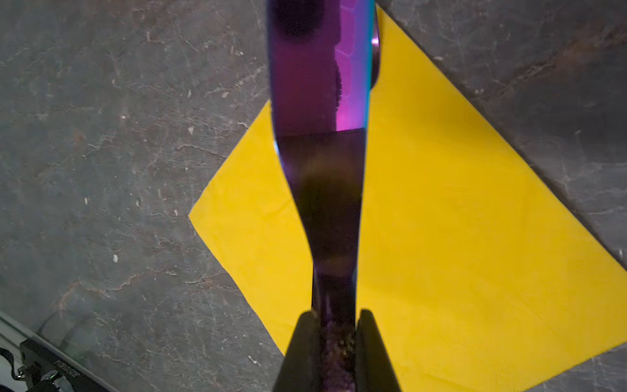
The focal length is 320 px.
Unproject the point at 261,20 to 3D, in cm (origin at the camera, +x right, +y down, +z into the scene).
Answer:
(-3.1, -9.9, 18.6)

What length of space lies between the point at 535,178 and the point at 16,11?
1.488ft

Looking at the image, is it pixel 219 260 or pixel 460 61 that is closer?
pixel 460 61

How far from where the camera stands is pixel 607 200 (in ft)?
0.424

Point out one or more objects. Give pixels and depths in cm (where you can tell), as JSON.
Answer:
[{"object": "yellow paper napkin", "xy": [483, 248], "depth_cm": 15.9}, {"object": "knife", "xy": [319, 25]}]

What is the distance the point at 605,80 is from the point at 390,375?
136 millimetres

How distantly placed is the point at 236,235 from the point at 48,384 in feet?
1.123

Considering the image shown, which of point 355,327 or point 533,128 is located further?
point 533,128

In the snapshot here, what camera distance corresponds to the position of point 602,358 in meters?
0.148

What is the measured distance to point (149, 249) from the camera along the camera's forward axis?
0.984 feet

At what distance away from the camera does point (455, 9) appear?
0.135 m

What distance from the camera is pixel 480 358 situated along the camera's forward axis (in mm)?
176

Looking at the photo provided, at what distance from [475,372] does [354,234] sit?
0.149m

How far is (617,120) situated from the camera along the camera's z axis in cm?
11.9

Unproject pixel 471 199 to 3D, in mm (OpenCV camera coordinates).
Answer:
(79, 1, 155)

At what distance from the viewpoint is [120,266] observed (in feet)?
1.081

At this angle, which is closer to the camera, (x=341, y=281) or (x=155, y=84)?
(x=341, y=281)

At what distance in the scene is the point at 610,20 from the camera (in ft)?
0.363
